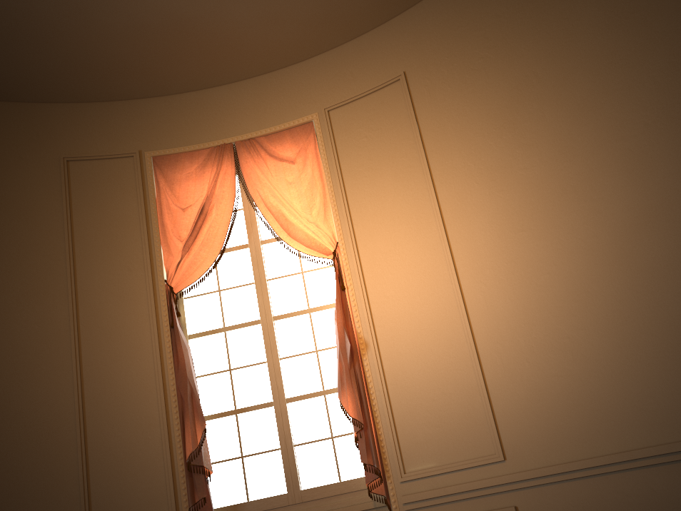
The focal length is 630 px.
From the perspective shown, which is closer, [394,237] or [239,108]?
[394,237]

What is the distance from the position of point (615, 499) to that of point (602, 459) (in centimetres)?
22

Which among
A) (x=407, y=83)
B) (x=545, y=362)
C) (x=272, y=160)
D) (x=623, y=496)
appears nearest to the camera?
(x=623, y=496)

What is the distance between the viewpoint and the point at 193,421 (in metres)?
4.20

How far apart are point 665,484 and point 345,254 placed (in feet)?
8.08

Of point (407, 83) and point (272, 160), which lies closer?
point (407, 83)

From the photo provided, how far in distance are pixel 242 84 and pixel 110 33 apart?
3.55 feet

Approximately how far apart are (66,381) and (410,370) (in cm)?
232

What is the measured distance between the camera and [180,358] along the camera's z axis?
14.3 ft

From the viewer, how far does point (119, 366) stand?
14.5 ft

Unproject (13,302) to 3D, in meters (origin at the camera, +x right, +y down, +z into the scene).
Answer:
(-2.23, 0.33, 4.42)

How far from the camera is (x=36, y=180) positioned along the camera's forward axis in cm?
481

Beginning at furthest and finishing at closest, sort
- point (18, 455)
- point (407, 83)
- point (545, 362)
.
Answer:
1. point (407, 83)
2. point (18, 455)
3. point (545, 362)

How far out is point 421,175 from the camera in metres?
4.45

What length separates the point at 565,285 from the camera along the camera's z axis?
3703 millimetres

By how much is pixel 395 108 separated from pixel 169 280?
2.08 meters

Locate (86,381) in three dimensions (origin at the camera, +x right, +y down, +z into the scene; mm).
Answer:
(-1726, 857, 4350)

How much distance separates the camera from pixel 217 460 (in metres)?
4.47

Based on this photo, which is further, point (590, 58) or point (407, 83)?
point (407, 83)

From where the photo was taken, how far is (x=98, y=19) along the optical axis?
14.4ft

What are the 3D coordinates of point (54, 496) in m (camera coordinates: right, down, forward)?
(-1.81, 1.53, 4.04)

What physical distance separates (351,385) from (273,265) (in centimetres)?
121

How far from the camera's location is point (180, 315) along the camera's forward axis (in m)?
4.61
